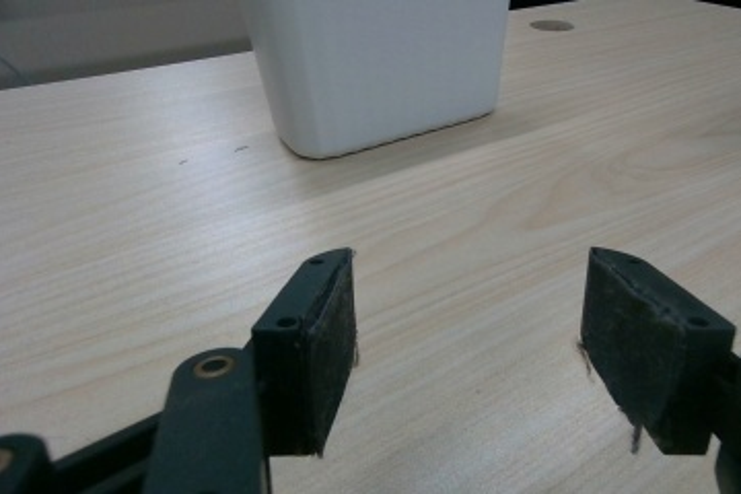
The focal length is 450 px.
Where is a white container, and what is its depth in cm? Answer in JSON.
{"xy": [381, 66], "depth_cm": 23.6}
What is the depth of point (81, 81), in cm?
36.4
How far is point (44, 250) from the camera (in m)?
0.194
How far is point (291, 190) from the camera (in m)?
0.232
